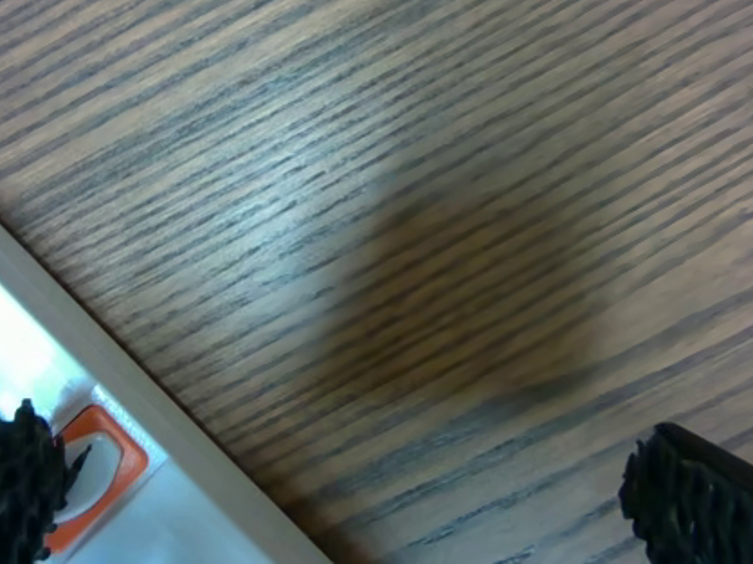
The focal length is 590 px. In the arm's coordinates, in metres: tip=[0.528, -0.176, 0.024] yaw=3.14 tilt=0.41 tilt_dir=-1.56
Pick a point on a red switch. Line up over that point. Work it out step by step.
Red switch: pixel (92, 458)
Going straight down, the gripper lands at: (360, 402)
Error right in the image ~ -0.047 m
Error up in the image ~ -0.004 m
Image right, in the arm's axes = (cos(yaw), sin(yaw)) = (cos(3.14), sin(3.14)) = (-1.000, 0.002)
Image up, in the arm's axes = (-sin(yaw), cos(yaw)) = (-0.002, -1.000)
Move = error right * image right + error up * image up = -0.047 * (-1.000, 0.002) + (-0.004) * (-0.002, -1.000) = (0.047, 0.004) m
New position = tip + move = (0.528, -0.176) + (0.047, 0.004) = (0.575, -0.172) m
Distance to move = sqrt(0.047**2 + 0.004**2) = 0.047 m
Lined up to begin with (within 0.02 m)? 0.047 >= 0.02, so no
